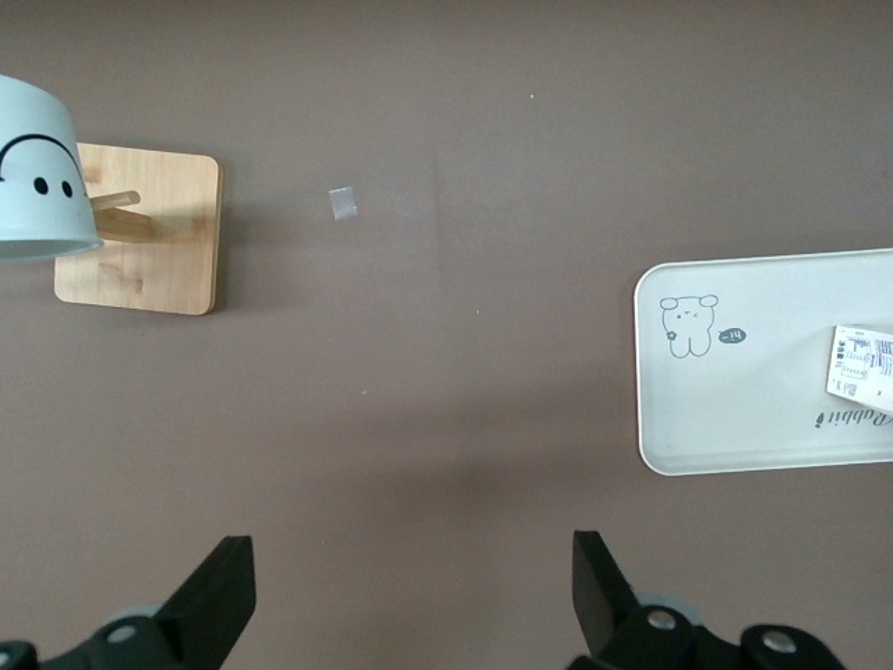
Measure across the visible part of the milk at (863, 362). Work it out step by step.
Real span ≈ 7.0 cm
Edges: (858, 402), (869, 330)
Span in pixels = sqrt((869 - 858)^2 + (402 - 330)^2) = 73 px
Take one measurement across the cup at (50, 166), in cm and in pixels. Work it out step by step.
Real span ≈ 9.5 cm
Edges: (50, 95), (50, 257)
Span in pixels = 257 - 95 = 162 px
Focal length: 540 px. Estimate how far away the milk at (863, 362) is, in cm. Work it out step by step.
Distance from the camera = focal length * real span / span in pixels = 540 * 7.0 / 73 = 51.8 cm
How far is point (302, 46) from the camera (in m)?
0.531
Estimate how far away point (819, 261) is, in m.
0.542
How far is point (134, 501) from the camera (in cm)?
57.4
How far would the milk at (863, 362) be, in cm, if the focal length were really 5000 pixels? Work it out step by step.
Distance from the camera = focal length * real span / span in pixels = 5000 * 7.0 / 73 = 479.5 cm
